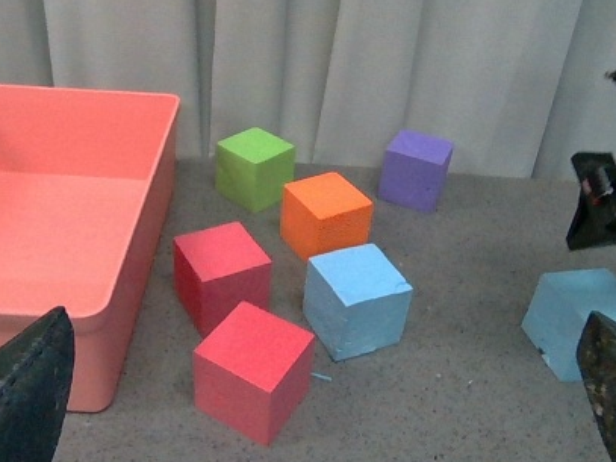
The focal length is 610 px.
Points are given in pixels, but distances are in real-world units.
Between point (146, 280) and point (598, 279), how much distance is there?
14.44 inches

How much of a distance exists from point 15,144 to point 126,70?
0.145m

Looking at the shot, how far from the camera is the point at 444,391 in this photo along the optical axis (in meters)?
0.462

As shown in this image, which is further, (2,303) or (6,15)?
(6,15)

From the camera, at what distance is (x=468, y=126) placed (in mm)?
714

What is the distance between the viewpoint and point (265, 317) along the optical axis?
42.0 centimetres

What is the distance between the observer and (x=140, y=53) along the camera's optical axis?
2.138ft

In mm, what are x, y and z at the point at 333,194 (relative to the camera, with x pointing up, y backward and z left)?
(34, -560, -23)

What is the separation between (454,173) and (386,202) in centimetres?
12.1

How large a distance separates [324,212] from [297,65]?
22.8 centimetres

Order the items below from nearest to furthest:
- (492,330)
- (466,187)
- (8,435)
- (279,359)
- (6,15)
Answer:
1. (8,435)
2. (279,359)
3. (492,330)
4. (6,15)
5. (466,187)

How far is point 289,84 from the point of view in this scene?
0.694 metres

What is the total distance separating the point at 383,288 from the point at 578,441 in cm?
17.1

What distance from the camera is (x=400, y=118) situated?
709 millimetres

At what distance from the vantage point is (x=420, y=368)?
478 millimetres

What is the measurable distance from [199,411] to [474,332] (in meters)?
0.240

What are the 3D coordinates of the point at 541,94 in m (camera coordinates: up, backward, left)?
(0.153, -0.691, -0.260)

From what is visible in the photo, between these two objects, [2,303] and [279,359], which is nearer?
[279,359]

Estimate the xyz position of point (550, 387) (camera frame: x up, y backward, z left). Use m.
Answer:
(-0.119, -0.477, -0.185)

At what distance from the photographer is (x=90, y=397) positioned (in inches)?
15.49

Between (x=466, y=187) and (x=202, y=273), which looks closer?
(x=202, y=273)

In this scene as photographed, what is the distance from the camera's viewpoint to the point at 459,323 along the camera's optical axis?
526 mm

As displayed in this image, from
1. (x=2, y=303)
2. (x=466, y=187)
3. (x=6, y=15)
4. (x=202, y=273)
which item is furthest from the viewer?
(x=466, y=187)
